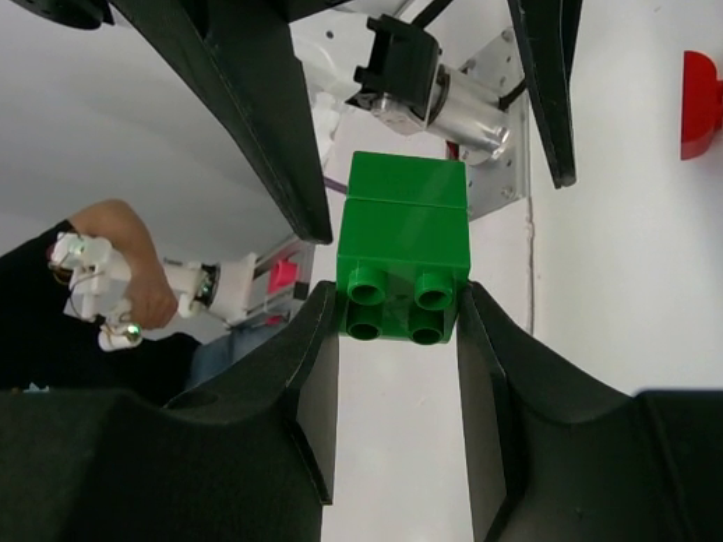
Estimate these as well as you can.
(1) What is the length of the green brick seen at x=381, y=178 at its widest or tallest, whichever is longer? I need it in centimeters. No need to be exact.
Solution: 3 cm
